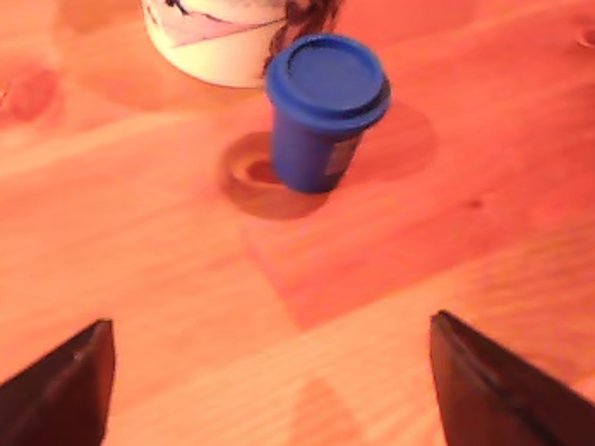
The segment joining the surface at (103, 199) and the surface at (35, 132) has a length of 3.6 cm.
The z-distance from the camera to the surface at (256, 192) is 24.8 cm.
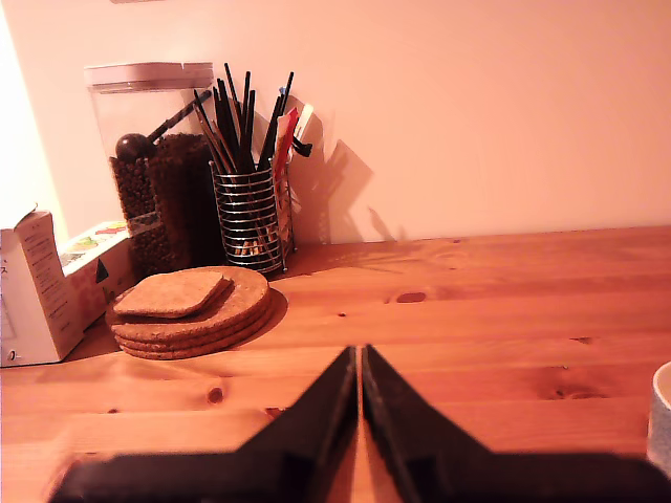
The segment joining the surface at (36, 248) and the surface at (585, 365) has a length of 46.8 cm.
The z-distance from the camera to the surface at (625, 428) is 30.4 cm.
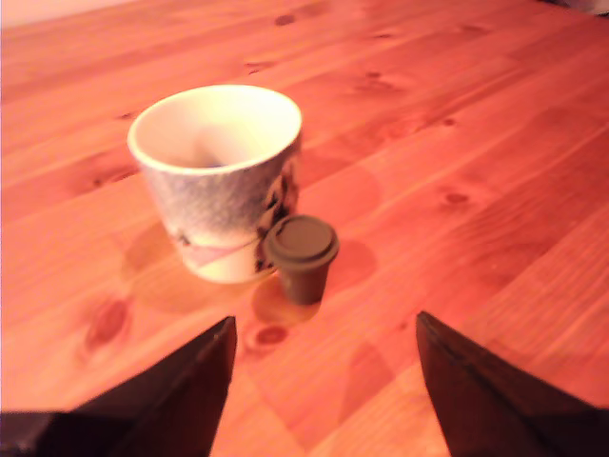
The segment joining the surface at (578, 118) and the surface at (117, 17) has a length of 56.6 cm.
The z-distance from the camera to the surface at (332, 371) is 20.3 cm.
